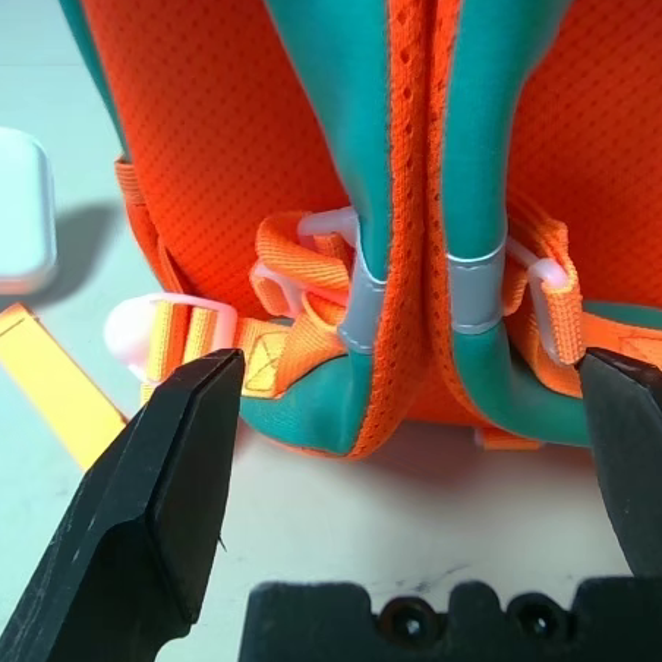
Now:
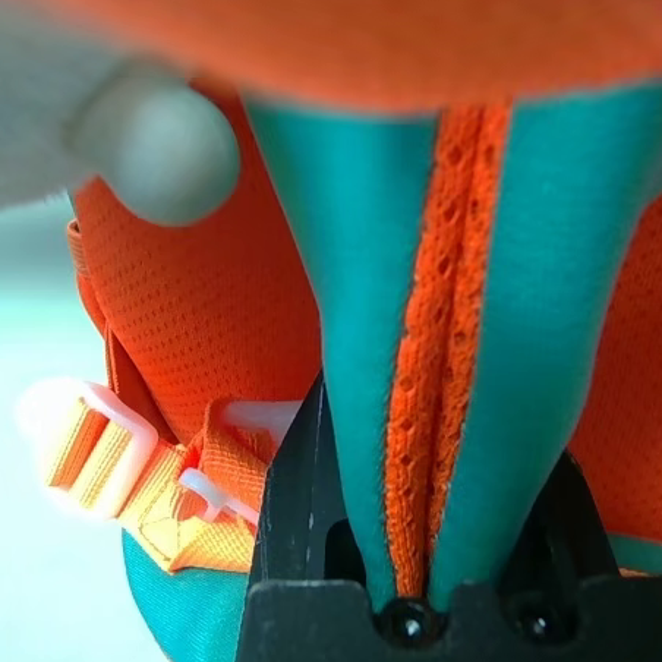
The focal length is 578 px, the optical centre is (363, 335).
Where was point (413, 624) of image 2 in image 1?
on the gripper
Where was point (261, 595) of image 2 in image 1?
on the gripper
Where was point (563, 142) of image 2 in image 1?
out of view
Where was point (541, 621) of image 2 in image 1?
on the gripper
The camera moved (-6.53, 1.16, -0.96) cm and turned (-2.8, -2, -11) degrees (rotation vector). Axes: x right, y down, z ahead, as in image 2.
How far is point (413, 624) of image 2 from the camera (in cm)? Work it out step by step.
Same point in image 1: it moves with the camera, so can't triangulate
Depth by eye ≈ 6.4 cm
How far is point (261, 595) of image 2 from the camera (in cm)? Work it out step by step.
Same point in image 1: it moves with the camera, so can't triangulate
Depth by eye ≈ 6.2 cm
